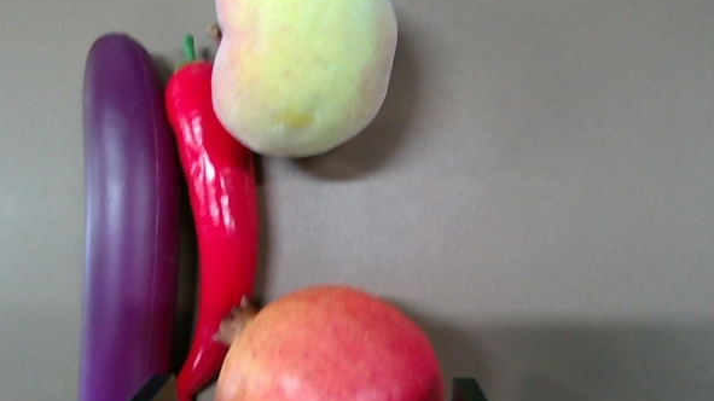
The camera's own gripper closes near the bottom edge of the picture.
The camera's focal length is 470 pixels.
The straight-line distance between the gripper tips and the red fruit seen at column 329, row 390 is 0.03 m.
